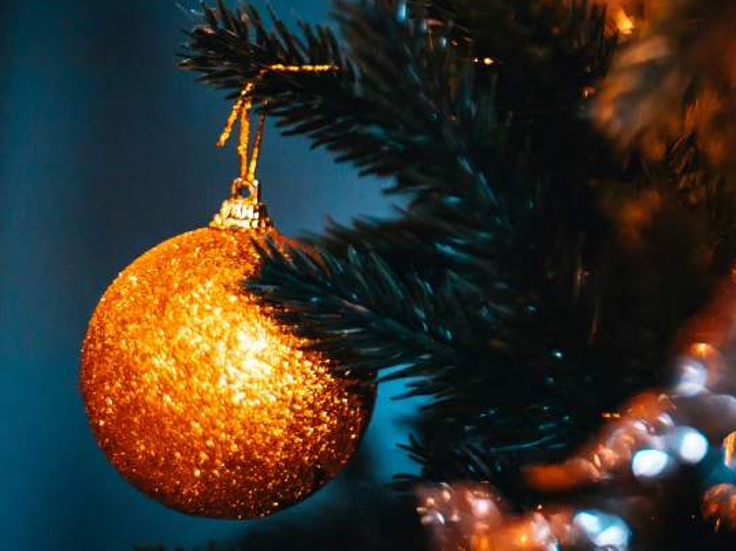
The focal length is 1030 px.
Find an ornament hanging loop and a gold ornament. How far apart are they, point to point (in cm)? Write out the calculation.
Ornament hanging loop: pixel (245, 181), depth: about 25.2 cm
Gold ornament: pixel (212, 376), depth: about 21.2 cm
Gap across the image: about 4.1 cm
Depth gap = 25.2 - 21.2 = 4.0 cm
Total distance = sqrt(gap across the image^2 + depth gap^2) = sqrt(4.1^2 + 4.0^2) = 5.7 cm
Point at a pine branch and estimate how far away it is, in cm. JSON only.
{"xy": [424, 346], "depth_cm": 18.0}
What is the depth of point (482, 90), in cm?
17.8
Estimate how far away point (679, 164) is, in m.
0.202
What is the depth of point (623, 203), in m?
0.181
